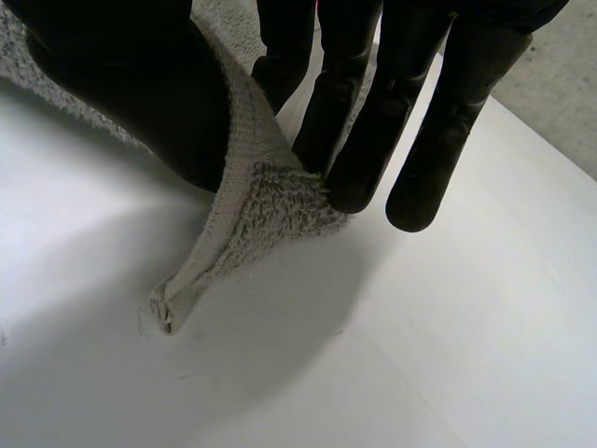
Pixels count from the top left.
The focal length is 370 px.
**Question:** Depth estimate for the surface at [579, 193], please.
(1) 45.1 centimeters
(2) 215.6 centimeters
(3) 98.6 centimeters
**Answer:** 1

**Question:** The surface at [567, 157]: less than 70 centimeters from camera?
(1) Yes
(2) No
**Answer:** 1

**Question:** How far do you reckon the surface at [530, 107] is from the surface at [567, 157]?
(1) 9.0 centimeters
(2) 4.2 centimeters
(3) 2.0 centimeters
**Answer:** 1

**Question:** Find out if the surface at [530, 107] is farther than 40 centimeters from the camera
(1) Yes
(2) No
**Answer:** 1

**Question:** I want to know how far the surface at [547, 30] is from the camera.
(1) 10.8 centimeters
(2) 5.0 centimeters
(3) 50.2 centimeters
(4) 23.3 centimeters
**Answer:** 3

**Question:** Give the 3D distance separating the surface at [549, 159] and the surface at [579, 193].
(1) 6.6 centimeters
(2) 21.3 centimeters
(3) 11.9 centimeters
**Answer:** 1

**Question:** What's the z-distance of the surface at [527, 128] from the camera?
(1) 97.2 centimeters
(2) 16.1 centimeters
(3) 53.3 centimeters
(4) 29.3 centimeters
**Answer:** 3

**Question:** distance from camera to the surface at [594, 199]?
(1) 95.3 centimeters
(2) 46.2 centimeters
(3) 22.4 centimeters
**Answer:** 2

